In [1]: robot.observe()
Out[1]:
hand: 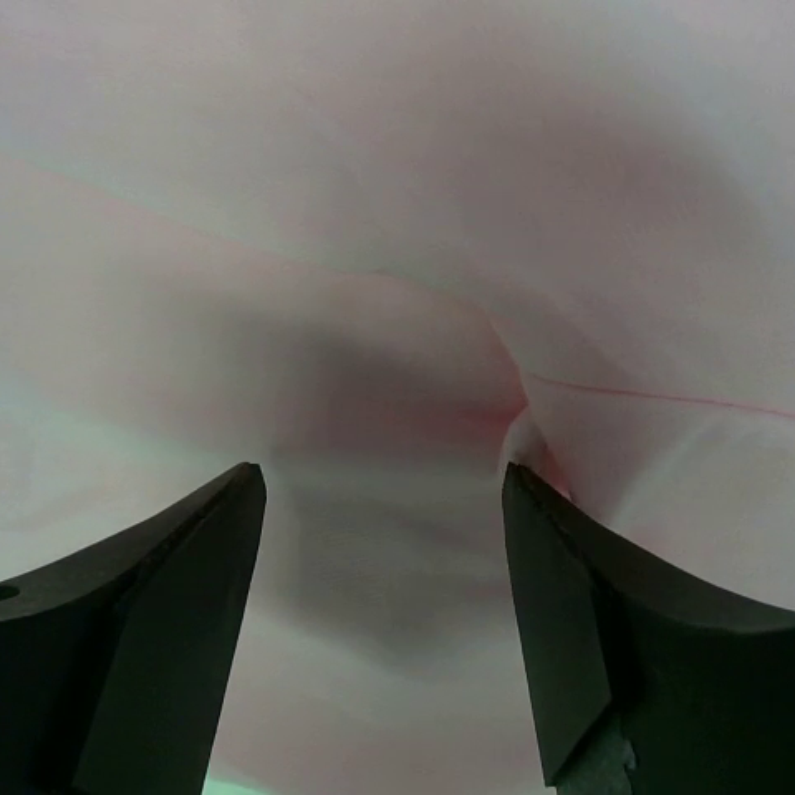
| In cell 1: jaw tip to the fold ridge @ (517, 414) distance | 3.5 centimeters |
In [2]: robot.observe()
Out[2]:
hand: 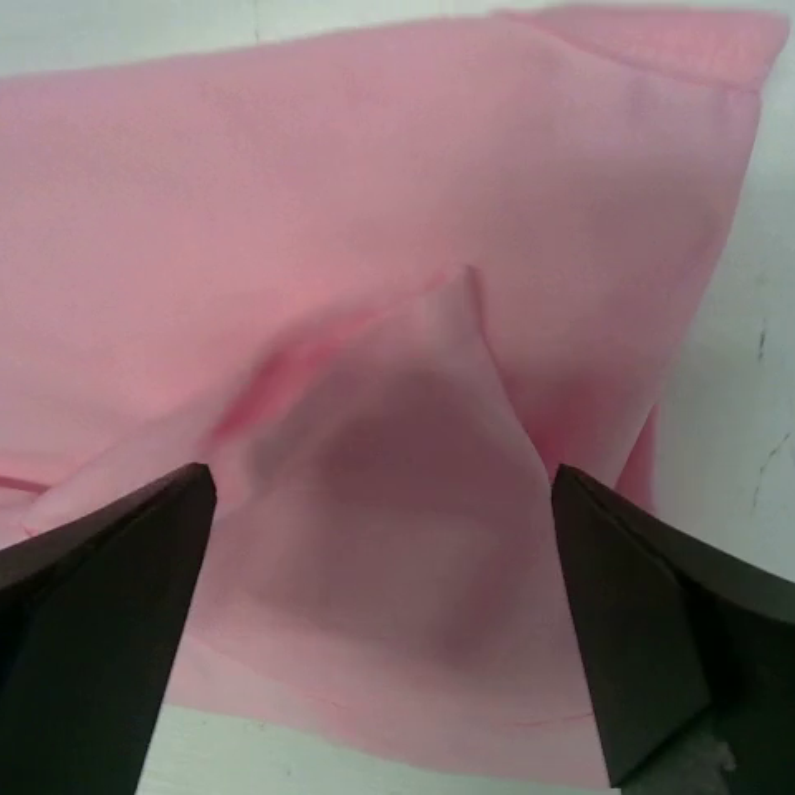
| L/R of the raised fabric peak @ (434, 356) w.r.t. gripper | Right |
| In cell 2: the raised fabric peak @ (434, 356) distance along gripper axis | 4.4 centimeters |
